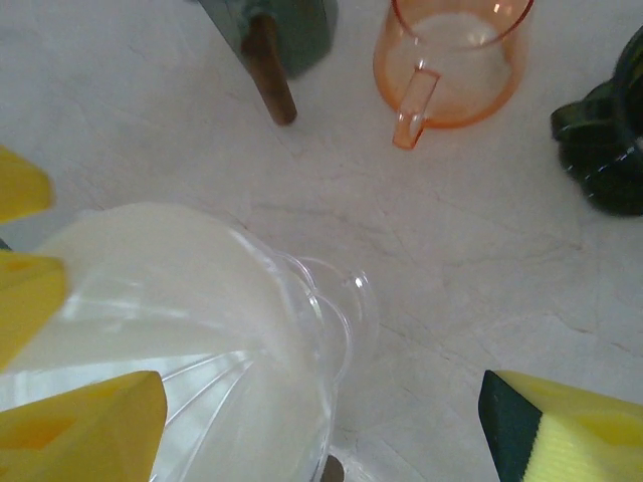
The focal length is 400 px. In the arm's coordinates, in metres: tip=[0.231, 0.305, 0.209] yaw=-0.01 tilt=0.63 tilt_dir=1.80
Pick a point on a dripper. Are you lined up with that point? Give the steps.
Dripper: pixel (327, 331)
Spot straight below the gripper: (369, 330)
Error right in the picture ≈ -0.031 m
Error up in the picture ≈ -0.001 m
Picture right, in the arm's axes = (cos(yaw), sin(yaw)) = (cos(-0.01), sin(-0.01)) = (1.000, -0.010)
Picture up, in the arm's axes = (-sin(yaw), cos(yaw)) = (0.010, 1.000)
Move = error right × picture right + error up × picture up = -0.031 × (1.000, -0.010) + (-0.001) × (0.010, 1.000) = (-0.031, -0.001) m
Target = tip + move = (0.231, 0.305) + (-0.031, -0.001) = (0.200, 0.304) m
Length of the move = √((-0.031)² + (-0.001)²) = 0.031 m
Lined up (within 0.02 m)? 0.031 ≥ 0.02, so no
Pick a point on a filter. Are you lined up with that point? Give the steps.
Filter: pixel (152, 270)
Spot straight below the gripper: (369, 330)
Error right in the picture ≈ -0.122 m
Error up in the picture ≈ 0.040 m
Picture right, in the arm's axes = (cos(yaw), sin(yaw)) = (cos(-0.01), sin(-0.01)) = (1.000, -0.010)
Picture up, in the arm's axes = (-sin(yaw), cos(yaw)) = (0.010, 1.000)
Move = error right × picture right + error up × picture up = -0.122 × (1.000, -0.010) + 0.040 × (0.010, 1.000) = (-0.122, 0.041) m
Target = tip + move = (0.231, 0.305) + (-0.122, 0.041) = (0.109, 0.346) m
Length of the move = √((-0.122)² + 0.041²) = 0.129 m
Lined up (within 0.02 m)? 0.129 ≥ 0.02, so no
